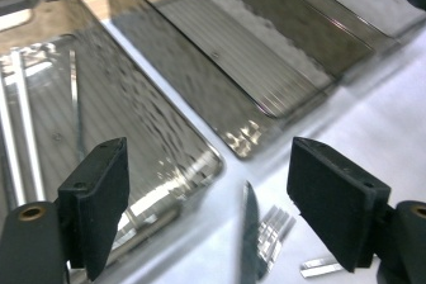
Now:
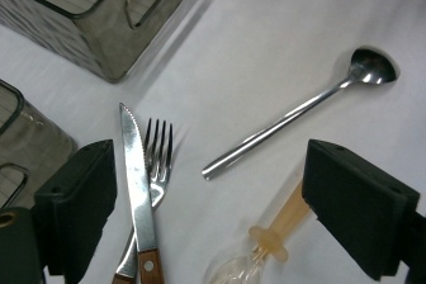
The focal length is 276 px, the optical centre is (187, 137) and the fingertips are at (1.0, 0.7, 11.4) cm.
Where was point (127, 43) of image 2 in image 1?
[270, 138]
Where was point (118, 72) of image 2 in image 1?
[251, 155]
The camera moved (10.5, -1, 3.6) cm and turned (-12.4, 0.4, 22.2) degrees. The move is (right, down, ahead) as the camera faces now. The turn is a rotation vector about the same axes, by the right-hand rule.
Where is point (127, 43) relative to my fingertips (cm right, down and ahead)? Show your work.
Same point in image 1: (270, 138)
Lens distortion: small
Without the rotation = (270, 138) rotated by (12.4, -0.4, -22.2) degrees = (253, 46)
Parallax in x = 253 - 127 = 126 px
Pixels from centre = 253 - 187 = 66 px
Depth = (focal length * move right - pixels from centre * move ahead) / parallax = (276 * 10.5 - 66 * 3.6) / 126 = (2898 - 237.6) / 126 = 2660.4 / 126 = 21.1 cm
Right of the camera = (x - centre x) * depth / focal length = (127 - 187) * 21.1 / 276 = -4.6 cm
Down from the camera = (y - centre y) * depth / focal length = (43 - 137) * 21.1 / 276 = -7.2 cm
From the fingertips = (right, down, depth) - fingertips = (-4.6, -7.2, 21.1) - (1.0, 0.7, 11.4) = (-5.6, -7.9, 9.7) cm
Between the fingers? no
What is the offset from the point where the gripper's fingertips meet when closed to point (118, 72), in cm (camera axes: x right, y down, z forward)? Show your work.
Same point in image 1: (251, 155)
Lens distortion: small
Without the rotation = (251, 155) rotated by (12.4, -0.4, -22.2) degrees = (241, 71)
Parallax in x = 241 - 118 = 123 px
Pixels from centre = 241 - 187 = 54 px
Depth = (focal length * move right - pixels from centre * move ahead) / parallax = (276 * 10.5 - 54 * 3.6) / 123 = (2898 - 194.4) / 123 = 2703.6 / 123 = 22.0 cm
Right of the camera = (x - centre x) * depth / focal length = (118 - 187) * 22.0 / 276 = -5.5 cm
Down from the camera = (y - centre y) * depth / focal length = (72 - 137) * 22.0 / 276 = -5.2 cm
From the fingertips = (right, down, depth) - fingertips = (-5.5, -5.2, 22.0) - (1.0, 0.7, 11.4) = (-6.5, -5.9, 10.6) cm
Between the fingers? no
